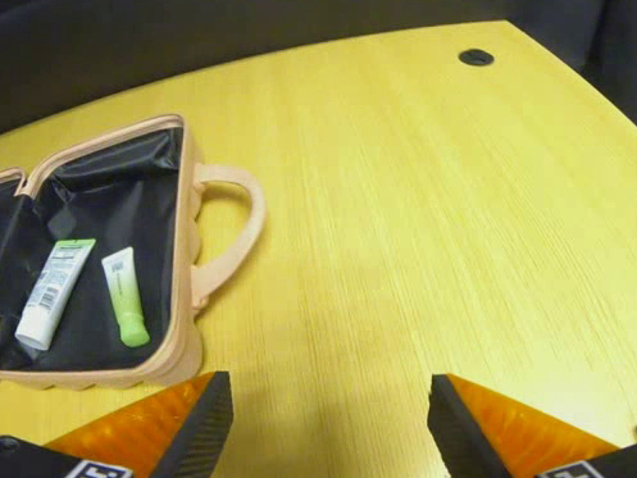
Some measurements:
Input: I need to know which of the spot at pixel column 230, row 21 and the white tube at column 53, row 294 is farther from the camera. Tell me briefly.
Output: Probably the spot at pixel column 230, row 21.
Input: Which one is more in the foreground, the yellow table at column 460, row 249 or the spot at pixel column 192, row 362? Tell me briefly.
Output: The spot at pixel column 192, row 362, I think.
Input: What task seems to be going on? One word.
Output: Packing
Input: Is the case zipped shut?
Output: No, it's open.
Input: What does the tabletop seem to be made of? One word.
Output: Wood
